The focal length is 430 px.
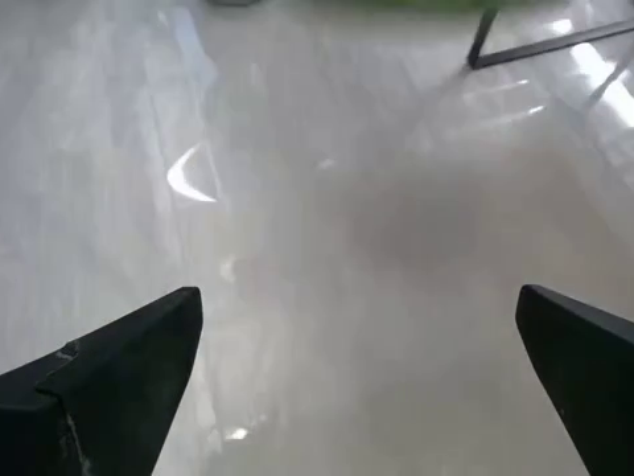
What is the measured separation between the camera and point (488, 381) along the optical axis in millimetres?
244

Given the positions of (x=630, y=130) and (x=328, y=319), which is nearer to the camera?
(x=328, y=319)

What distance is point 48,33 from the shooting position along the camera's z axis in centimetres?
36.1

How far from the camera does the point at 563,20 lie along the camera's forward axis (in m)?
0.377

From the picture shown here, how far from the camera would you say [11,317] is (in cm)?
25.9

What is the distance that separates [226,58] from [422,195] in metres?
0.195

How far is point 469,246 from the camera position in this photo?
0.281 meters

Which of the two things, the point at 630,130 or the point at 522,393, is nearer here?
the point at 522,393

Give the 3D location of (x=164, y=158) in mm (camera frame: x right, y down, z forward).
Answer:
(-109, -57, 309)

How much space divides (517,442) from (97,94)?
37.2cm

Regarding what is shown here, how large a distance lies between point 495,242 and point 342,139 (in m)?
0.131

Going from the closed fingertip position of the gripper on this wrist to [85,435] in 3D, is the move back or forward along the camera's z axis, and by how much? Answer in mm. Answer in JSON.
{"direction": "back", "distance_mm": 46}

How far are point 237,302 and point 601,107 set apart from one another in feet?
1.046

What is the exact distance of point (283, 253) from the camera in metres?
0.278

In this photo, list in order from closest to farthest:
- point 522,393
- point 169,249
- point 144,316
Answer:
point 144,316 < point 522,393 < point 169,249

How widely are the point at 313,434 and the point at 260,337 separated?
0.061m

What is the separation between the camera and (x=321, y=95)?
0.335 metres

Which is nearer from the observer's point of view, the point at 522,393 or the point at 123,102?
the point at 522,393

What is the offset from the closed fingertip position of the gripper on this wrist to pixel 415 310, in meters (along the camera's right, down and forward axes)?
(0.047, 0.026, 0.153)

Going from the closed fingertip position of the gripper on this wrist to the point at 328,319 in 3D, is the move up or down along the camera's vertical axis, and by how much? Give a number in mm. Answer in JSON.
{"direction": "down", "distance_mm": 31}

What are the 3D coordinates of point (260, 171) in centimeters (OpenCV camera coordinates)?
(-3.9, -4.7, 30.5)

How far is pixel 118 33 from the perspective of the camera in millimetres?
362

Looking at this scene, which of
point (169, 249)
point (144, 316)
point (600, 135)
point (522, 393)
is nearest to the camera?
point (144, 316)

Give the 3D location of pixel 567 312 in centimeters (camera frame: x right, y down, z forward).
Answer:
(5.2, 1.6, 8.7)

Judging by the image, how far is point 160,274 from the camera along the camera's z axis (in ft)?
0.891

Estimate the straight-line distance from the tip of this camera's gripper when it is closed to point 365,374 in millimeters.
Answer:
150

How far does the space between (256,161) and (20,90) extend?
0.197 metres
